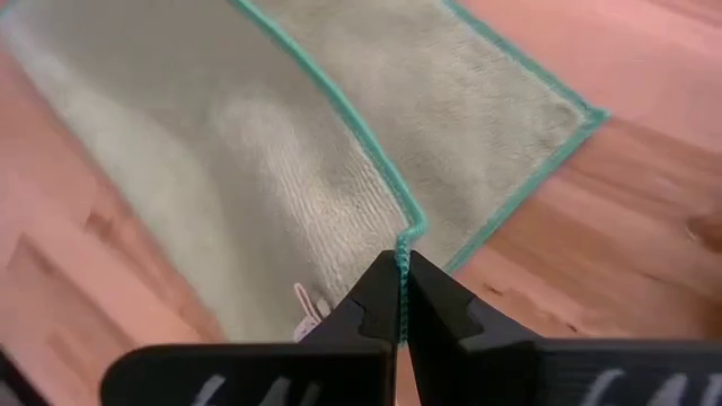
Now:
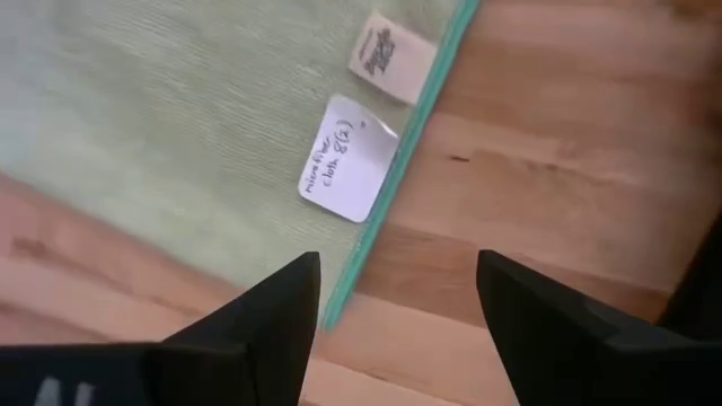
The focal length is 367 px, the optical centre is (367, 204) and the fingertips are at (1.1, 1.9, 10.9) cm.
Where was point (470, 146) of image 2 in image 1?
[508, 284]
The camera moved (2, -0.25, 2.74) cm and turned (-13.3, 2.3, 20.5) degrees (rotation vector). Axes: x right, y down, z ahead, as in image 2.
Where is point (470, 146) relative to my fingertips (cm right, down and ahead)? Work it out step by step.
Match in image 1: (508, 284)
Lens distortion: small
Without the rotation = (508, 284) rotated by (13.3, -2.3, -20.5) degrees = (494, 149)
Shift in x = 494 − 470 = 24 px
Pixels from centre = 494 − 367 = 127 px
Depth = (focal length × move right − pixels from centre × move ahead) / shift = (367 × 2 − 127 × 2.74) / 24 = (734 − 347.98) / 24 = 386.02 / 24 = 16.1 cm
Right of the camera = (x − centre x) × depth / focal length = (470 − 367) × 16.1 / 367 = 4.5 cm
Down from the camera = (y − centre y) × depth / focal length = (146 − 204) × 16.1 / 367 = -2.5 cm
From the fingertips = (right, down, depth) − fingertips = (4.5, -2.5, 16.1) − (1.1, 1.9, 10.9) = (3.4, -4.4, 5.2) cm
Between the fingers? no
